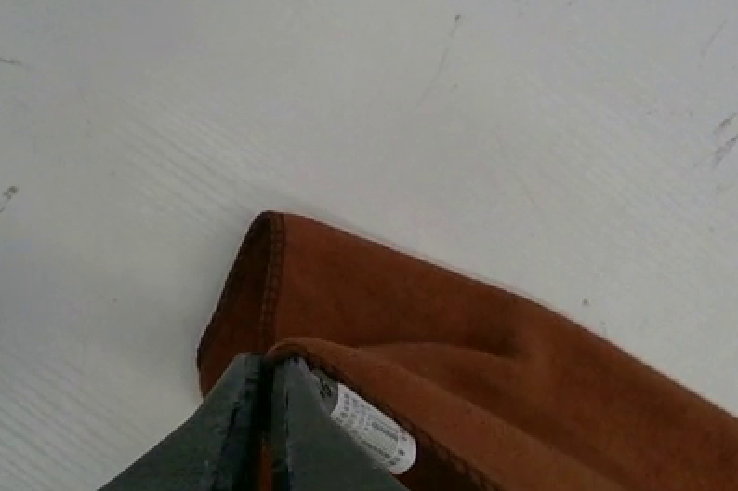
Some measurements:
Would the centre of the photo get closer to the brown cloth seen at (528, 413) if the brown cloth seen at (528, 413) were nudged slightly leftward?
Yes
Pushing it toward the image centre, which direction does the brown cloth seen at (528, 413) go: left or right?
Left
